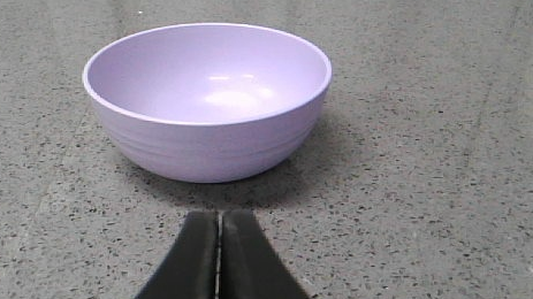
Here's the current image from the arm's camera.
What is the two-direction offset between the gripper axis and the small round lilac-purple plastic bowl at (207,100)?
0.2 inches left, then 2.1 inches down
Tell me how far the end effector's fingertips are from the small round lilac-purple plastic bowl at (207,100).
approximately 9.8 inches
